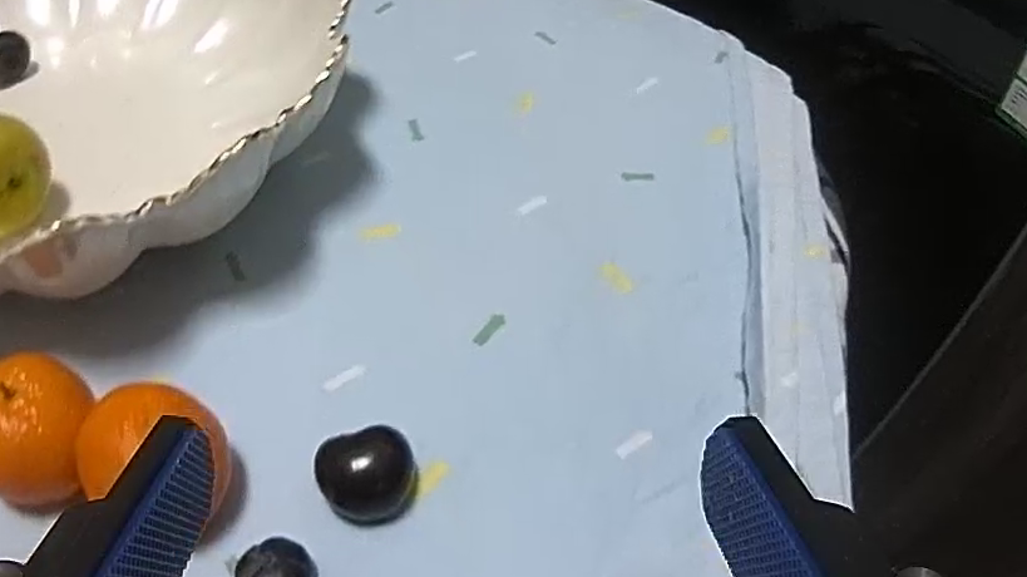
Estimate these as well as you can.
Prompt: Rejecting the object shown lower in the frame, which of the small dark round fruit at (x=366, y=471) or the dark cherry at (x=4, y=57) would be chosen?
Response: the dark cherry

Prompt: If the gripper is at the image centre, which way, right or left, must it move in the image to reach the dark cherry at (x=4, y=57)?
Response: left

Prompt: Suppose someone insists the dark cherry at (x=4, y=57) is not closer to the camera than the small dark round fruit at (x=366, y=471). Are they right or wrong?
Response: right

Prompt: From the camera's view, to catch the dark cherry at (x=4, y=57) before it topples sideways into the small dark round fruit at (x=366, y=471), put the support on its right or left side?
Response: right

Prompt: If a function returns true when its first argument is nearer the camera, does `check(the dark cherry at (x=4, y=57), the small dark round fruit at (x=366, y=471))` return true?
Response: no

